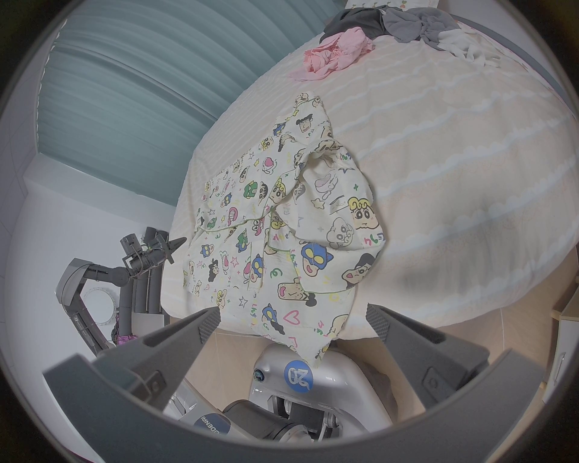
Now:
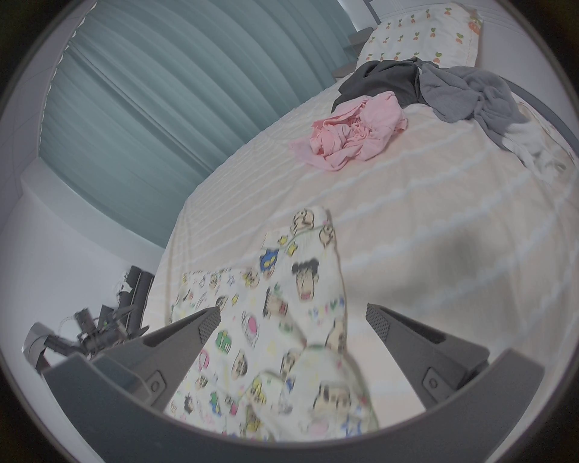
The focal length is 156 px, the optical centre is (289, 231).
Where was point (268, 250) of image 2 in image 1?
[278, 124]
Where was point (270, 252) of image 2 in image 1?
[280, 125]
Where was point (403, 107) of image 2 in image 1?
[371, 37]
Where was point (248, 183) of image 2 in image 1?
[256, 108]
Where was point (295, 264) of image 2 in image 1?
[298, 120]
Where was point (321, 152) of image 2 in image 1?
[312, 69]
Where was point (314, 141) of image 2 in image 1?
[306, 63]
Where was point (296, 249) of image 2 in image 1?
[298, 112]
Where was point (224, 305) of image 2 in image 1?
[247, 171]
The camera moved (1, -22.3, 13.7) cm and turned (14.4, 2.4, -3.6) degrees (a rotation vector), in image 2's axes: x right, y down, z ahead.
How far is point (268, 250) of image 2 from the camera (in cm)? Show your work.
Same point in image 1: (278, 124)
Lens distortion: too large to triangulate
Depth by eye ≈ 29.4 cm
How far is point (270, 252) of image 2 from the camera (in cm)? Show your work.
Same point in image 1: (280, 125)
Lens distortion: too large to triangulate
Depth by eye ≈ 28.9 cm
